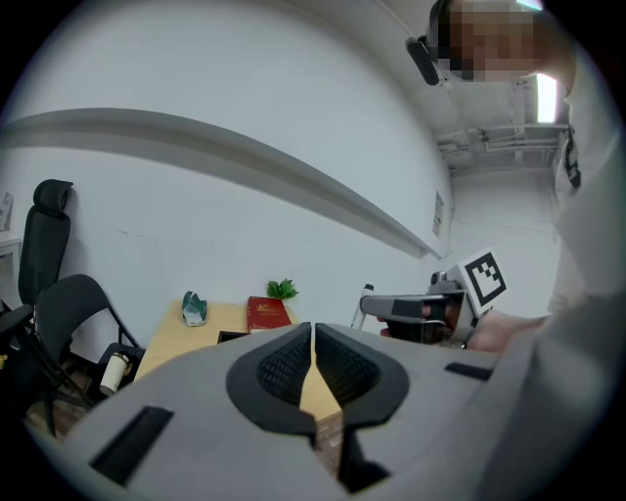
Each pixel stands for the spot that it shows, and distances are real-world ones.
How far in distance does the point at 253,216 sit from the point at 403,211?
44.67 inches

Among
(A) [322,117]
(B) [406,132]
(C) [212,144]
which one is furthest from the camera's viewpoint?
(B) [406,132]

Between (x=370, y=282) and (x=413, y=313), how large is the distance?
118.8cm

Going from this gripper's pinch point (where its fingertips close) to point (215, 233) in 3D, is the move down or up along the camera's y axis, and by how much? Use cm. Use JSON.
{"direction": "up", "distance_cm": 13.5}

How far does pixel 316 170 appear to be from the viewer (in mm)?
665

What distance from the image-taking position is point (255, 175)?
0.666 m

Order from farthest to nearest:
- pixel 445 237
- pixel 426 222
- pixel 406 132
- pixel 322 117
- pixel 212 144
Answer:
pixel 445 237, pixel 426 222, pixel 406 132, pixel 322 117, pixel 212 144

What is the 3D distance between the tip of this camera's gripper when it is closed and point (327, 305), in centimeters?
98.6

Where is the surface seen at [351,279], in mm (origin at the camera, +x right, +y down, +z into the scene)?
(297, 223, 1115)

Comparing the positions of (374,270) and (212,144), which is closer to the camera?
(212,144)

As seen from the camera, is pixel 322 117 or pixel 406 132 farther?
pixel 406 132

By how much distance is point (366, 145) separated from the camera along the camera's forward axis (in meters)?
0.803

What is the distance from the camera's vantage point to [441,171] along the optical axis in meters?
1.653

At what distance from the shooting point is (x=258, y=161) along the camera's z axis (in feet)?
2.156

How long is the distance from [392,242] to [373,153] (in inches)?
33.37

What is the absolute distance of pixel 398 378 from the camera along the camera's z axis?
4.3 centimetres

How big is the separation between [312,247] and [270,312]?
1.458 ft

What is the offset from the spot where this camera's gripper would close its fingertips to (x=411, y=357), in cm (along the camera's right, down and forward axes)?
(3.7, -0.4, -5.8)

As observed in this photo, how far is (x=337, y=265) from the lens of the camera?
102.1cm

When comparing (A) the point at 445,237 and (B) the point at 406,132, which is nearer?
(B) the point at 406,132

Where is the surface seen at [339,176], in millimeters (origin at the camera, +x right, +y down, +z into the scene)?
(140, -392, 726)

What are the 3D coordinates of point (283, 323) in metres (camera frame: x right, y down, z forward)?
(-0.128, 0.309, 0.583)

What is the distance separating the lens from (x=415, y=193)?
1197 mm

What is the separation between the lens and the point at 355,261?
110.7 cm

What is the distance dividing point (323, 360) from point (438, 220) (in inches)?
96.11

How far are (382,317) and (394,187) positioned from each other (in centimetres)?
114.1

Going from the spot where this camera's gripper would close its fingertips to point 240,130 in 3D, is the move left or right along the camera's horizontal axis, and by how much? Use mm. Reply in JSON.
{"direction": "left", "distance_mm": 297}
